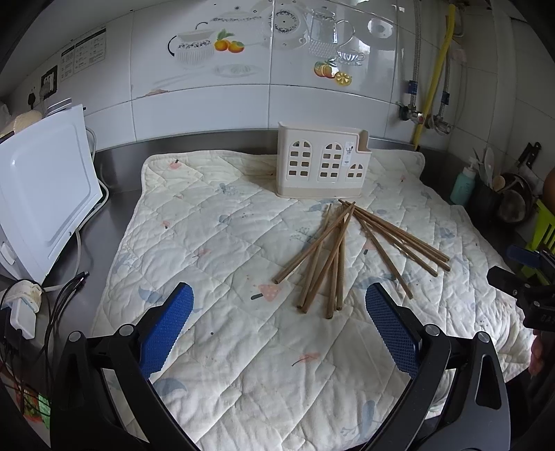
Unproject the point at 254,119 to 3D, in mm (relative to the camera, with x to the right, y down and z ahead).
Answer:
(-58, -241, 450)

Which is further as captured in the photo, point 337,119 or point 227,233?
point 337,119

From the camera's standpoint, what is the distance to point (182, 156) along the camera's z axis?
42.9 cm

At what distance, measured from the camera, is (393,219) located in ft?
1.28

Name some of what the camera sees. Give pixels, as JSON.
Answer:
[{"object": "white appliance", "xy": [42, 187]}]

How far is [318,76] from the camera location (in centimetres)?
40.5

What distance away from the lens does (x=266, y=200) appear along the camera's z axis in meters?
0.42

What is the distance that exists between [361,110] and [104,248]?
0.66 meters

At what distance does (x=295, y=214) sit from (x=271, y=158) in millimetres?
159

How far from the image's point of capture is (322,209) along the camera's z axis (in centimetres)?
39.9

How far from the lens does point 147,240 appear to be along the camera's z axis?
11.74 inches

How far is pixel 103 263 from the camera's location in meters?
0.27

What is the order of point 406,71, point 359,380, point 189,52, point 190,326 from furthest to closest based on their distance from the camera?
point 406,71, point 189,52, point 190,326, point 359,380

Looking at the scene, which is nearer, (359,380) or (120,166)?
(359,380)

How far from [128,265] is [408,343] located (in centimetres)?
33.0

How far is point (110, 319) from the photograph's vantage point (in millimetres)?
179

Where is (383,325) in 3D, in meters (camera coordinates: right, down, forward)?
(0.049, 0.048, 0.084)

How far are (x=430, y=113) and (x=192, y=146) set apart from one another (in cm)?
67.7
